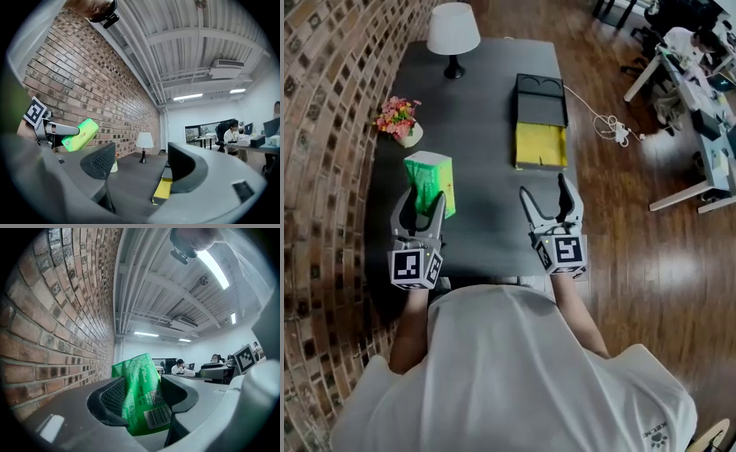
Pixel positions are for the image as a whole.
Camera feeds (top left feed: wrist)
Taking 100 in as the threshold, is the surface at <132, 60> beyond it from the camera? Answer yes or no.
no
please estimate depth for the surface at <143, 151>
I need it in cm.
about 72.5 cm
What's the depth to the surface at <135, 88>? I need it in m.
about 1.408 m
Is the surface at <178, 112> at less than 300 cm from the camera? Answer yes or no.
no
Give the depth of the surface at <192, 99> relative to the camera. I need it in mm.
about 2869 mm
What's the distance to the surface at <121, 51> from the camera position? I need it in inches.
about 39.6 in
